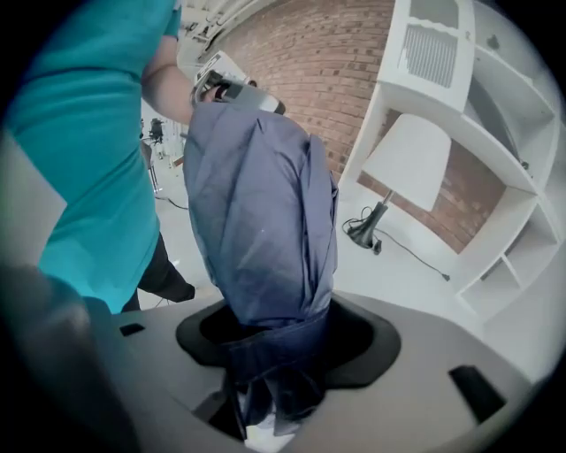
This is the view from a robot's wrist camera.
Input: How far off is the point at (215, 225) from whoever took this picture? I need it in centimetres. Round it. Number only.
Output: 6
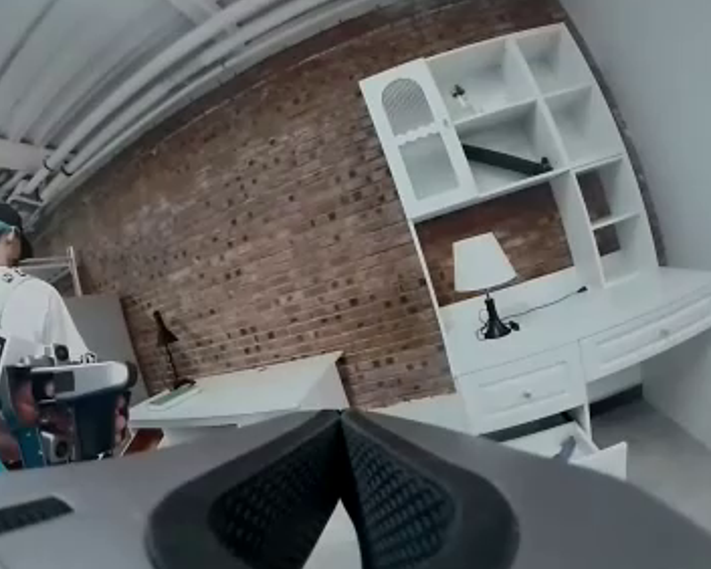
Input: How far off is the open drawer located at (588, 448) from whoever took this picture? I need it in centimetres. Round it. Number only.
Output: 77
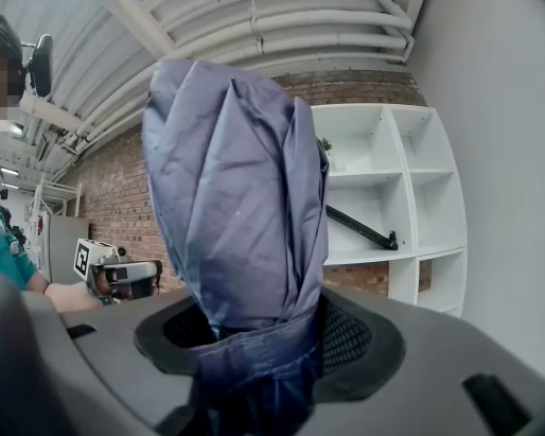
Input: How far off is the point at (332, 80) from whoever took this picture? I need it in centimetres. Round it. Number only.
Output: 89
